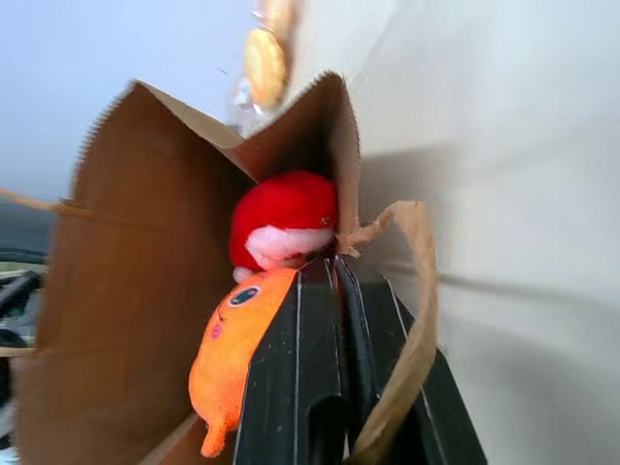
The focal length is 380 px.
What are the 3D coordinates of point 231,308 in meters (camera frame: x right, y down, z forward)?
(-0.030, 0.031, 0.156)

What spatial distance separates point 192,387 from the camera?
0.16 metres

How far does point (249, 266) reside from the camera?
190 millimetres

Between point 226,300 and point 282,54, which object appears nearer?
point 226,300

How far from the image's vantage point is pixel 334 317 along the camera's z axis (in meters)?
0.07

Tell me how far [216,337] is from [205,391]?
2.2 centimetres

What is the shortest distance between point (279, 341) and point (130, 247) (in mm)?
158

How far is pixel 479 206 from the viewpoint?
0.486 feet

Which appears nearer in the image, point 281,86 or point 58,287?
point 58,287

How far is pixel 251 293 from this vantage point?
0.511ft

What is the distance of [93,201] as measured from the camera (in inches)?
6.99

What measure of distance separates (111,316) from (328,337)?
17.2 centimetres

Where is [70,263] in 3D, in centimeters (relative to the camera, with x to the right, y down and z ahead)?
(-11.1, 1.5, 17.9)

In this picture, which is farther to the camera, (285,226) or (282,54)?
(282,54)

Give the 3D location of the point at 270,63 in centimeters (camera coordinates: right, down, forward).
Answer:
(-4.0, -18.9, 43.1)

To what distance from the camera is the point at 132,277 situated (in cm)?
20.2

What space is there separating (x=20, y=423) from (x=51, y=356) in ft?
0.10

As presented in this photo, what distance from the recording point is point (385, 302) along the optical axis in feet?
0.23

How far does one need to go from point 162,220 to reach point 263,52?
0.985 feet

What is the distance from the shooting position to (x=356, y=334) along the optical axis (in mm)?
67

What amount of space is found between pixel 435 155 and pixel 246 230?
0.10 metres
